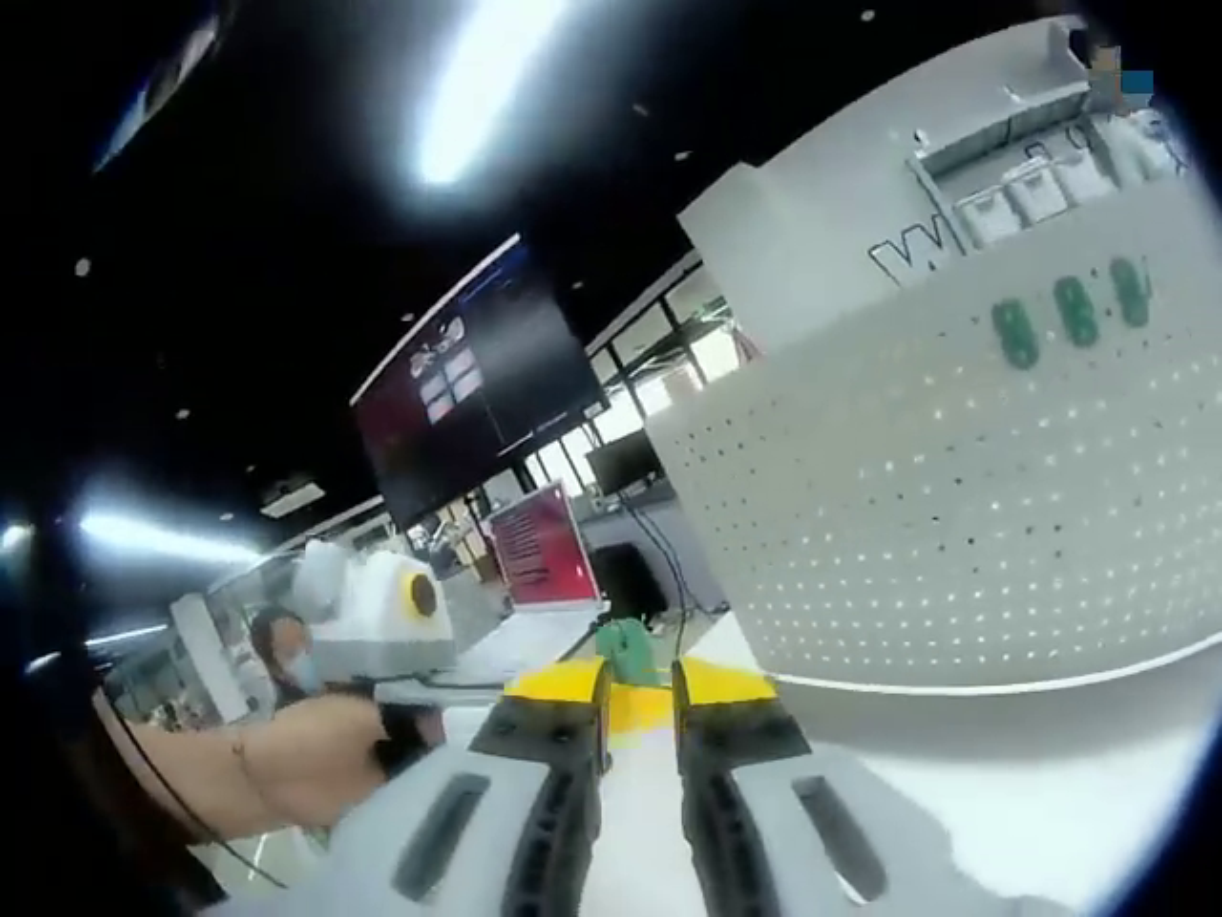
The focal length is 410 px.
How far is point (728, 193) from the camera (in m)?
2.389
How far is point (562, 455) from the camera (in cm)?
602.1
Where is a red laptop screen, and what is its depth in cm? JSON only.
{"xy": [539, 545], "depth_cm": 79.5}
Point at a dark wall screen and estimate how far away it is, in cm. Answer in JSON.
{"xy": [478, 373], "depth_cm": 66.0}
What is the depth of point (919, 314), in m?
0.202
